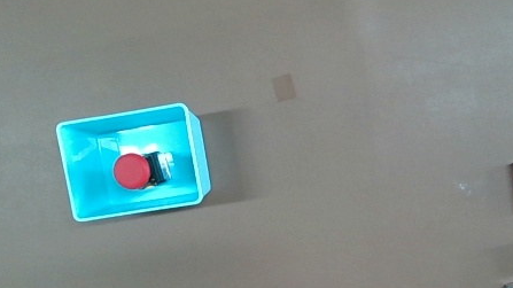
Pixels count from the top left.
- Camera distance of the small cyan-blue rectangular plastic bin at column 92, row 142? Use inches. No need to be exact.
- roughly 21 inches
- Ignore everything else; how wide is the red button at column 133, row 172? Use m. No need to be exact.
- roughly 0.04 meters
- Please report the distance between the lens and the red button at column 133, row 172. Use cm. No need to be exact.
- roughly 46 centimeters
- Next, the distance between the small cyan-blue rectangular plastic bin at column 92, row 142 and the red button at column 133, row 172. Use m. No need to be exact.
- roughly 0.10 meters
